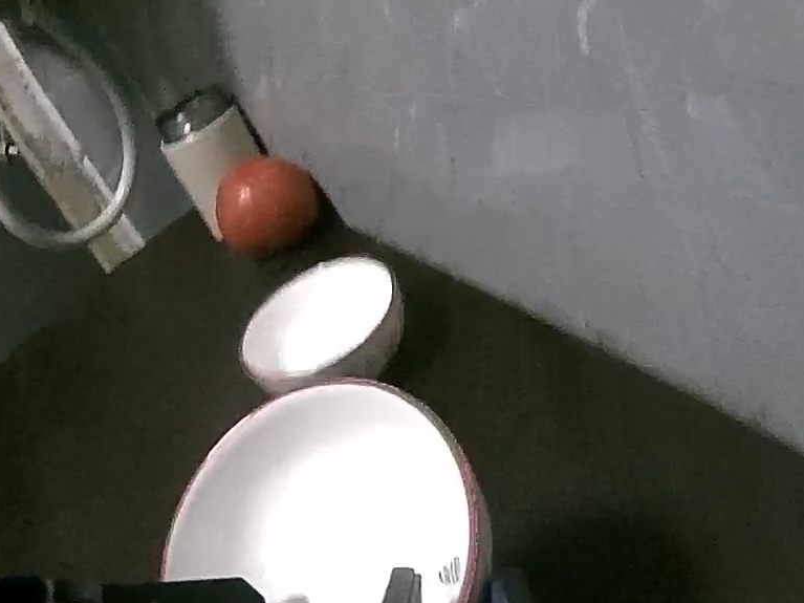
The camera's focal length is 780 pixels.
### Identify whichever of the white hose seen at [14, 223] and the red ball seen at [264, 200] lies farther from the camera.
The white hose.

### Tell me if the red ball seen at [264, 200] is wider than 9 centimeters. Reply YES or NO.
NO.

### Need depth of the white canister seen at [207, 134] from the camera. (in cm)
Around 53.4 centimeters.

